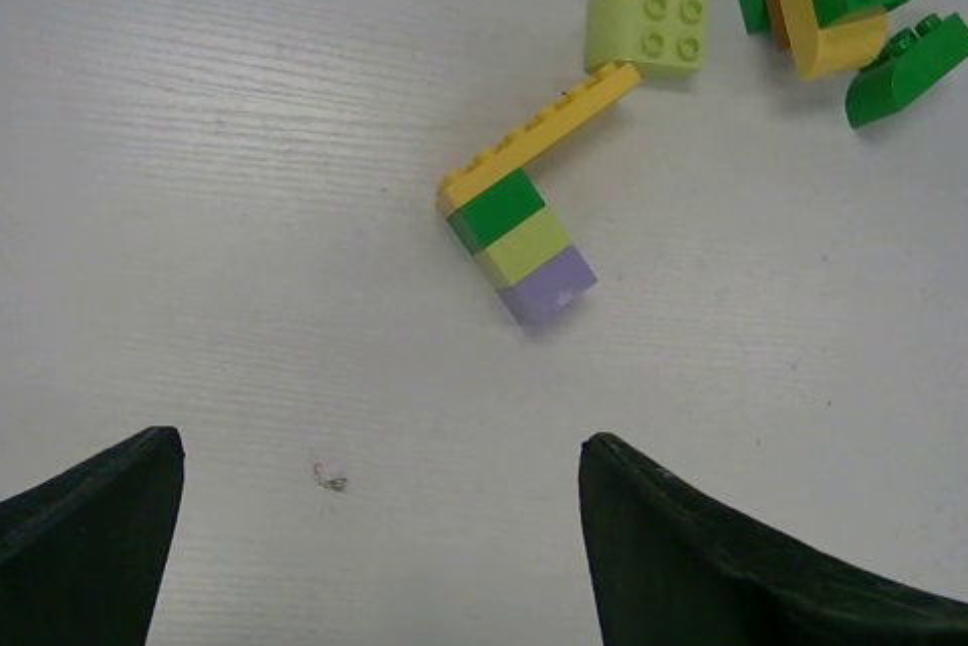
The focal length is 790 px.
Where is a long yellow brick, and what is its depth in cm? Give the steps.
Position in the image: (616, 81)
Edge pixels: (435, 205), (632, 67)
Size in the image = sqrt((632 - 435)^2 + (205 - 67)^2) = 241 px
Actual size: about 9.8 cm
Distance = focal length * actual size / size in the image = 790 * 9.8 / 241 = 32.1 cm
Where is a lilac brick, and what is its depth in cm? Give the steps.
Position in the image: (565, 275)
Edge pixels: (512, 314), (588, 264)
Size in the image = sqrt((588 - 512)^2 + (314 - 264)^2) = 91 px
Actual size: about 3.7 cm
Distance = focal length * actual size / size in the image = 790 * 3.7 / 91 = 32.1 cm
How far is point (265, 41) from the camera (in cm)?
33.6
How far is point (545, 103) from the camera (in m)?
0.35
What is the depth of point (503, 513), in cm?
35.2
